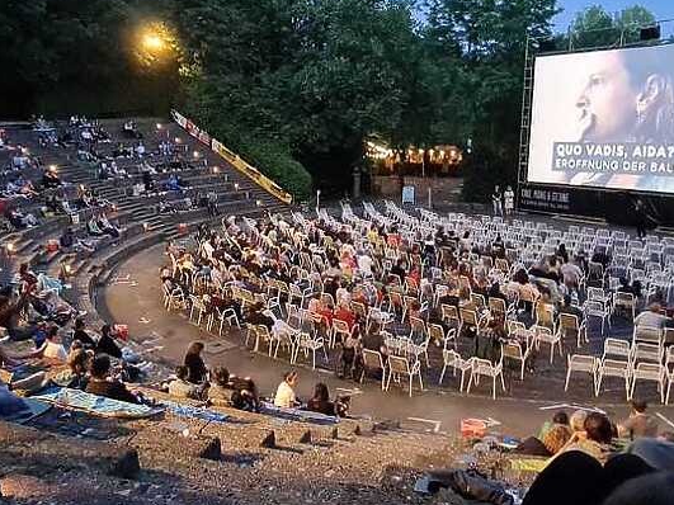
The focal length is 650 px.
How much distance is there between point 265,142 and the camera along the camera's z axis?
3061cm

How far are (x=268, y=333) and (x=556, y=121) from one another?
46.3ft

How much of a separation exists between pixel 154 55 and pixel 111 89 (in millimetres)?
3040

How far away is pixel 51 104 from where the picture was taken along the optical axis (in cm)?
3346

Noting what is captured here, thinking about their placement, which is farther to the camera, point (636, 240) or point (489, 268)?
point (636, 240)

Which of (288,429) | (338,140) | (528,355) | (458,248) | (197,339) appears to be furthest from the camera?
(338,140)

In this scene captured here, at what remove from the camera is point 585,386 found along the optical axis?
9292 mm

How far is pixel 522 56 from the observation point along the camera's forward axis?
102ft

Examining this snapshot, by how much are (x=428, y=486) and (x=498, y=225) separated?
14882 millimetres

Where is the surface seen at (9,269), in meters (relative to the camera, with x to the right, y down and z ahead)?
(-7.22, 0.39, 15.29)

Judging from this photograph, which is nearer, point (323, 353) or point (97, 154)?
point (323, 353)

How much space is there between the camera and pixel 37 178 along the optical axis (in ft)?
72.4

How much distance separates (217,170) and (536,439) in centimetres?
2451

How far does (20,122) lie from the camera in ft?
93.9

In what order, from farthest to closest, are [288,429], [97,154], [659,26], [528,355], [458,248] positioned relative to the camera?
[97,154] → [659,26] → [458,248] → [528,355] → [288,429]

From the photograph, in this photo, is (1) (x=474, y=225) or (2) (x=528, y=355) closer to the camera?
(2) (x=528, y=355)

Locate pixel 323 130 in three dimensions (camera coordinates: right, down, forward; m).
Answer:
(-0.59, -5.61, 30.17)

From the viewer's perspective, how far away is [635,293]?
11821 millimetres

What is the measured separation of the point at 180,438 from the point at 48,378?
2.32m

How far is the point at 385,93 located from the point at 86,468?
89.0 ft

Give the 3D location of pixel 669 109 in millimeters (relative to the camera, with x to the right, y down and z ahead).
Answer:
(9463, -4074, 17765)

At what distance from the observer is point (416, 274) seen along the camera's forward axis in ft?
43.5

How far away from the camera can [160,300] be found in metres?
14.9
